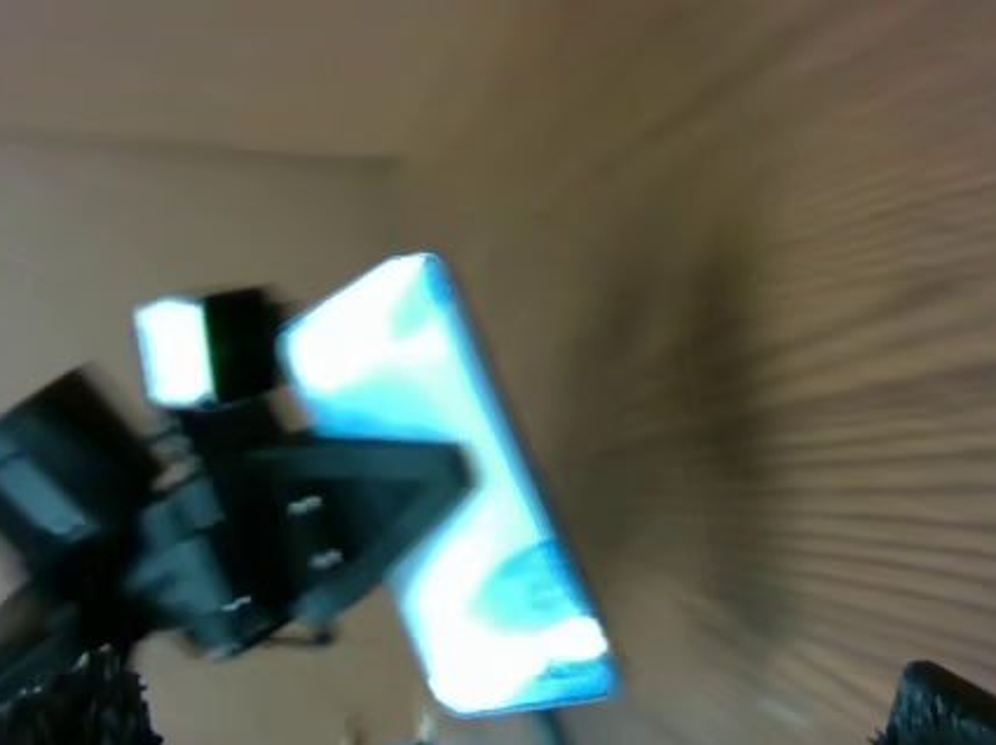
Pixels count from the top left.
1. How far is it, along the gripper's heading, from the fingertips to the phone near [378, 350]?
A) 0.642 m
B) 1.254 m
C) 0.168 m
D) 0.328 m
C
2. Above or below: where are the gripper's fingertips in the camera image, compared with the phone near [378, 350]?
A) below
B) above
A
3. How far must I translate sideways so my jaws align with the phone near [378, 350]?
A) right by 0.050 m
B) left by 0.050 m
B
